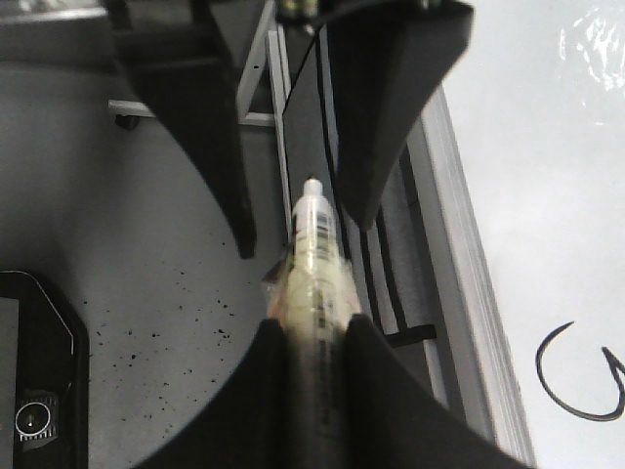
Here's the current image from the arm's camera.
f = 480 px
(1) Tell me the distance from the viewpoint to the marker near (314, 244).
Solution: 0.131 metres
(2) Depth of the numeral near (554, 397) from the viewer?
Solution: 0.260 metres
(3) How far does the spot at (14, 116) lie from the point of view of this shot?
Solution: 1.068 metres
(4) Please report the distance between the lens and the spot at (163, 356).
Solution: 0.989 metres
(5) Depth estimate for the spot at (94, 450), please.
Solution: 0.896 metres
